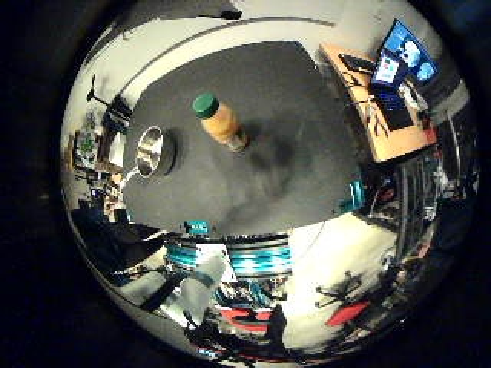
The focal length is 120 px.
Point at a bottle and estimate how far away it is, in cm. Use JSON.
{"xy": [220, 124], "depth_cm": 20.6}
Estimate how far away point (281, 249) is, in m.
0.358
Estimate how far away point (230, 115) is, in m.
0.221
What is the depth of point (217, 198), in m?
0.325
